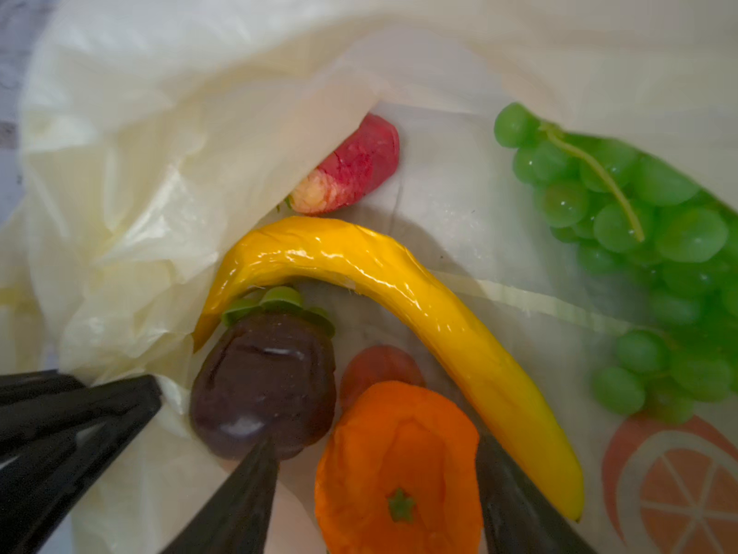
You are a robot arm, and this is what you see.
Along the camera's viewing axis, the dark purple fruit @ 262,383 is 4 inches out.
The depth of the yellow banana @ 396,287 is 5 inches.
In camera coordinates, the surface at 149,271 has a depth of 4 inches.
